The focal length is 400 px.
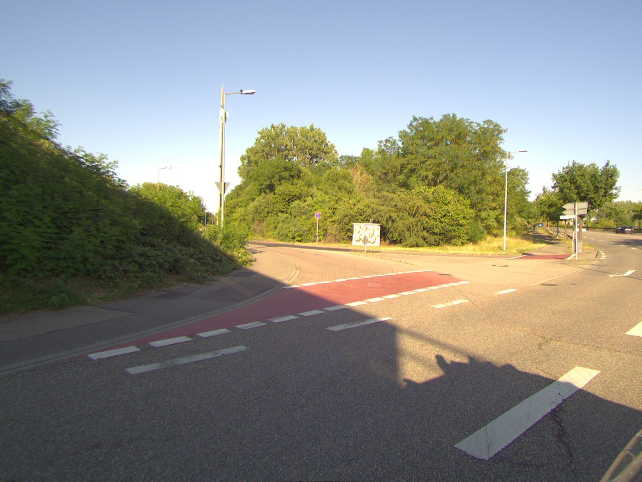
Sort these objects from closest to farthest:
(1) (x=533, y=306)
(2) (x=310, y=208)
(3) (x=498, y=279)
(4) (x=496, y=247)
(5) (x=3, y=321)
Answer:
(5) (x=3, y=321)
(1) (x=533, y=306)
(3) (x=498, y=279)
(4) (x=496, y=247)
(2) (x=310, y=208)

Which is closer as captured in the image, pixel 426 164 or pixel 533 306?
pixel 533 306

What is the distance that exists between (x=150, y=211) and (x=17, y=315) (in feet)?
18.3

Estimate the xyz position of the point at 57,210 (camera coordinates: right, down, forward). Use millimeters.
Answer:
(-5732, -645, 8796)

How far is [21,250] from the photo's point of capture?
7100 mm

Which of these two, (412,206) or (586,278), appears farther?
(412,206)

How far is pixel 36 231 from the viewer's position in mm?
7765

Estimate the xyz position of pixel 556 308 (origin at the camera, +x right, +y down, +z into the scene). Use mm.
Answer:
(4880, 1348, 8150)

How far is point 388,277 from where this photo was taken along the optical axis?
42.5 ft

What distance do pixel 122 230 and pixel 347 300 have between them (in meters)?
5.81

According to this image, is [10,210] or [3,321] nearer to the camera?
[3,321]

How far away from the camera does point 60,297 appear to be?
715 centimetres

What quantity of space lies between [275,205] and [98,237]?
37.4 meters

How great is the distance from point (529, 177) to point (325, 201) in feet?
82.5

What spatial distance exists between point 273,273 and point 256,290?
3.21 m

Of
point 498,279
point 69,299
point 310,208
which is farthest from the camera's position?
point 310,208

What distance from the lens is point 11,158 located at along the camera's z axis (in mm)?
9054

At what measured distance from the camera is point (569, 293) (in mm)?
10277

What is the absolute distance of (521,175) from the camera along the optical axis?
136 ft

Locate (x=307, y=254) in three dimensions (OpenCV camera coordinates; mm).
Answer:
(-736, 718, 22179)

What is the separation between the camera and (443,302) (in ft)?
28.8

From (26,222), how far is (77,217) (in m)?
1.26

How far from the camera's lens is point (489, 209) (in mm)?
42807
